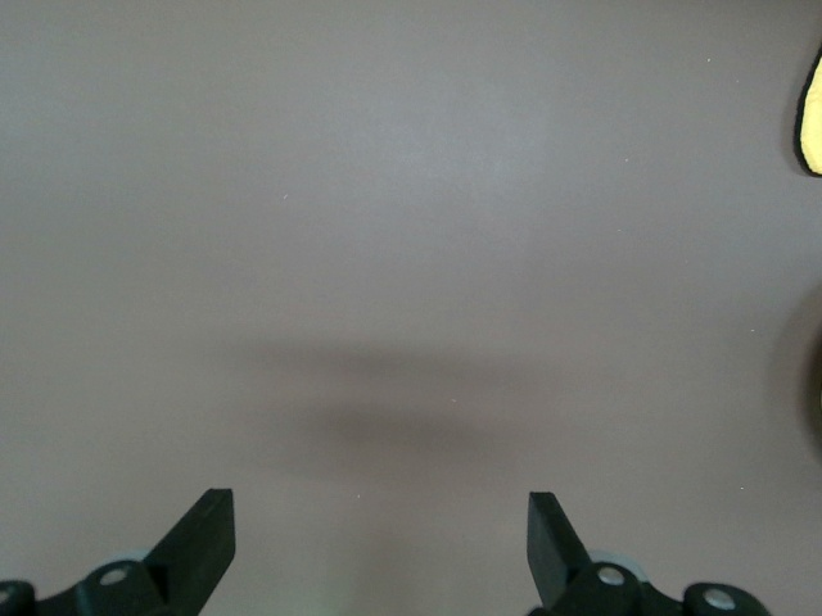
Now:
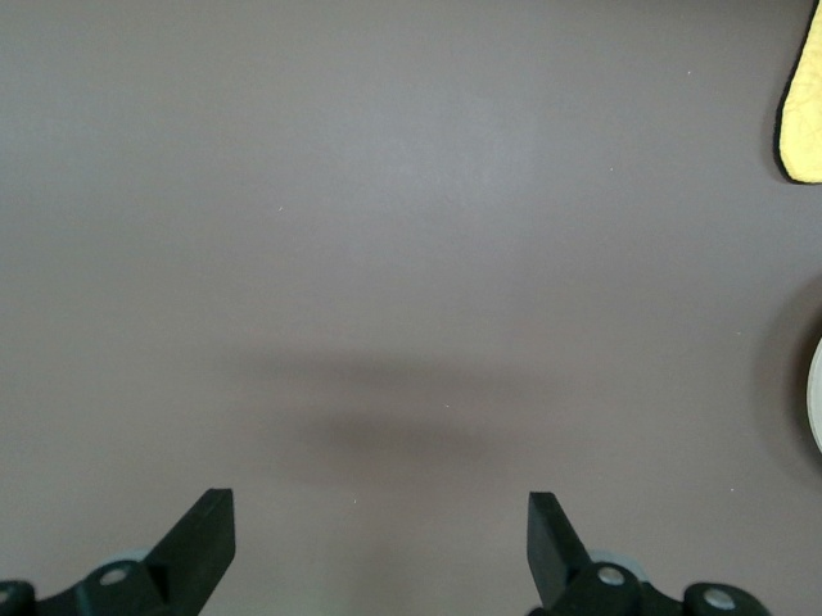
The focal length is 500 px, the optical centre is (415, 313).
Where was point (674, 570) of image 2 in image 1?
[675, 570]
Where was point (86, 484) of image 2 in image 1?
[83, 476]
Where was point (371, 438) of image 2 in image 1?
[375, 433]
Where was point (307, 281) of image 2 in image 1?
[311, 272]
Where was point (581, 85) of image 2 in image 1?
[596, 72]
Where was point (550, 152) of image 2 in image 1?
[563, 141]
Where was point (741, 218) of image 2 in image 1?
[758, 212]
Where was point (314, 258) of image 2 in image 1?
[318, 248]
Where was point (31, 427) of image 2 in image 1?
[27, 418]
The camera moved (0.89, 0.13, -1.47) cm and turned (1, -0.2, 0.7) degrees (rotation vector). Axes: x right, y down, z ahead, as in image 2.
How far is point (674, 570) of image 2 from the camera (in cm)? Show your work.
Match in image 1: (675, 570)
Lens distortion: small
Without the rotation = (675, 570) rotated by (-1, 0.2, -0.7) degrees = (683, 578)
Shift in x = 683 - 674 = 9 px, too small to triangulate
Estimated depth ≈ 61.2 cm
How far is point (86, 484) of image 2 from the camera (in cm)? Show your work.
Match in image 1: (83, 476)
Lens distortion: small
Without the rotation = (83, 476) rotated by (-1, 0.2, -0.7) degrees = (86, 489)
Shift in y = 489 - 484 = 5 px, too small to triangulate
Estimated depth ≈ 60.6 cm
